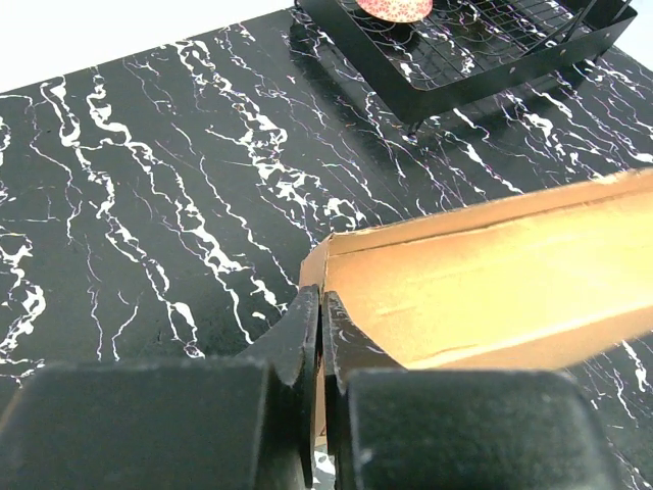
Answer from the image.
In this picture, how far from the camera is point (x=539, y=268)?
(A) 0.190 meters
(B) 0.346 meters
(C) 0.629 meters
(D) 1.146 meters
(A)
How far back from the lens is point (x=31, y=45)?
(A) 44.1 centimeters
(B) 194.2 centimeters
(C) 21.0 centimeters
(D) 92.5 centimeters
(A)
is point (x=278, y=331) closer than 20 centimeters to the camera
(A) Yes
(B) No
(A)
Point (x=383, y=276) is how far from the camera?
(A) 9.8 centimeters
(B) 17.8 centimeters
(B)
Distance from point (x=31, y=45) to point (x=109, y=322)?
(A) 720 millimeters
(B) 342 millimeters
(B)
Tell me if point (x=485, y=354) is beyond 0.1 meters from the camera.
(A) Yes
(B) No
(A)
